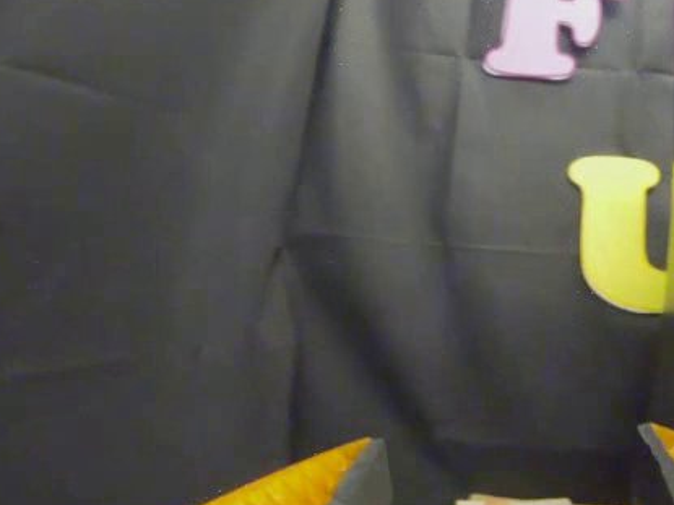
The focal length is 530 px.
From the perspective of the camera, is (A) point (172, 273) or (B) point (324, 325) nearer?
(A) point (172, 273)

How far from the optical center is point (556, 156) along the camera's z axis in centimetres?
95.5

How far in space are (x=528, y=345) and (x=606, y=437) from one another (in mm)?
288

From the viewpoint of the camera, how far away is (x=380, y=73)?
1.044 metres

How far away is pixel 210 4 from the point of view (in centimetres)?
81.9

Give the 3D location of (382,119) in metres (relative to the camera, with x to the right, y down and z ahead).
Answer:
(0.087, -0.309, 1.036)

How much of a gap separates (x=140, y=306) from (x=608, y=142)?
3.086 ft

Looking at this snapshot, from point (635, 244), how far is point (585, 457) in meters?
0.521

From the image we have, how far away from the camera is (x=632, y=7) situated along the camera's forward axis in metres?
0.897

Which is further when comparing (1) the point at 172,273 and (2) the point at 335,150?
(2) the point at 335,150

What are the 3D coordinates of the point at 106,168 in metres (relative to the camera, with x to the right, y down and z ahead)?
(-0.350, -0.123, 0.712)

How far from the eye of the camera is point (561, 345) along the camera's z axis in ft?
3.062

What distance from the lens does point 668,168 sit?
87.8cm

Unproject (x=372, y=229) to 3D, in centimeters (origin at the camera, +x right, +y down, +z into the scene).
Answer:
(7.0, -5.0, 102.1)

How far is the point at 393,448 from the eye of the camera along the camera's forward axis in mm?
1006

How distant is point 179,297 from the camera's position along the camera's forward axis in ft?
2.764

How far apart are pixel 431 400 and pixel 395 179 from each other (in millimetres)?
506

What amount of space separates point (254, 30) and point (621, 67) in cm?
77.9

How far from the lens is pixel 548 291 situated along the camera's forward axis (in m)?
0.945

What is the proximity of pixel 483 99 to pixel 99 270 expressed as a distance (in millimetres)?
813
